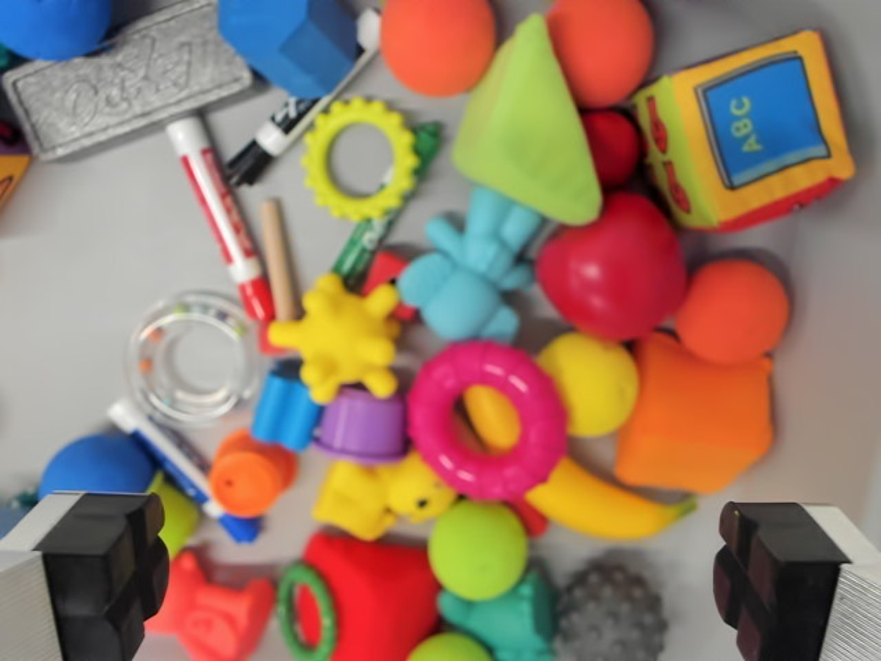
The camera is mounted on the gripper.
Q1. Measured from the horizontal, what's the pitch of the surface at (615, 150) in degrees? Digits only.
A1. 15

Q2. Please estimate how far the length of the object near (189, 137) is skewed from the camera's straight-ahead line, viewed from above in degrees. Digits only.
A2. 20

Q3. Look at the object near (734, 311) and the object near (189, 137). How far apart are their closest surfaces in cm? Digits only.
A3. 22.1

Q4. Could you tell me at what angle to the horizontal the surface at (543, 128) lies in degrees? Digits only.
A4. 5

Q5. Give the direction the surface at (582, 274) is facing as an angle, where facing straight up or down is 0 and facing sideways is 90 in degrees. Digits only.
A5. 35

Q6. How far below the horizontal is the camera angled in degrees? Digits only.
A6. 75

